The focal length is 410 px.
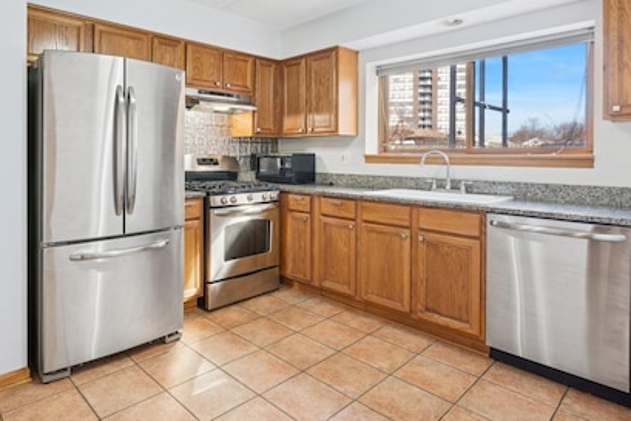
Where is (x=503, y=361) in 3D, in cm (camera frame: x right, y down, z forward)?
(107, 87, 278)

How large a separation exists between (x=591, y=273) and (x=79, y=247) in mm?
2693

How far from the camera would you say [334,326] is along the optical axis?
10.2ft

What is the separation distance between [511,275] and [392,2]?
2.19 meters

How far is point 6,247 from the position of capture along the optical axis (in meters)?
1.94

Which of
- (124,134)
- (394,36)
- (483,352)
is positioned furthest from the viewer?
(394,36)

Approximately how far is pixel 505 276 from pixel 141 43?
298 cm

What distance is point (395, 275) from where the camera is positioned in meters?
3.16

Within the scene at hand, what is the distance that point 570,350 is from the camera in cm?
252

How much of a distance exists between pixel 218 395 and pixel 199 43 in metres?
2.76

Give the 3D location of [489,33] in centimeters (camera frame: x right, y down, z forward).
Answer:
(127, -135, 325)

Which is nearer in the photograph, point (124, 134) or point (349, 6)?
point (124, 134)

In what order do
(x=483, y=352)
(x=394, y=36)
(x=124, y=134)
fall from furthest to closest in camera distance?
(x=394, y=36) → (x=483, y=352) → (x=124, y=134)

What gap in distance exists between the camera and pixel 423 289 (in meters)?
3.04

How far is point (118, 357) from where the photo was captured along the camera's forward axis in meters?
2.45

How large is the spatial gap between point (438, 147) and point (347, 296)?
1495 millimetres

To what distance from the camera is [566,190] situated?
299 cm

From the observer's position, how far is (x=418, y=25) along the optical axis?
3.24 metres

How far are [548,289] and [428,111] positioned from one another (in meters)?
1.82

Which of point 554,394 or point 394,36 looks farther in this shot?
point 394,36

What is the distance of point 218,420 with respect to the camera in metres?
1.96

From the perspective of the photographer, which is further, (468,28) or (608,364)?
(468,28)

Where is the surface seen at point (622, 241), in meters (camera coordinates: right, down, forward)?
(1.45, 0.13, 2.32)
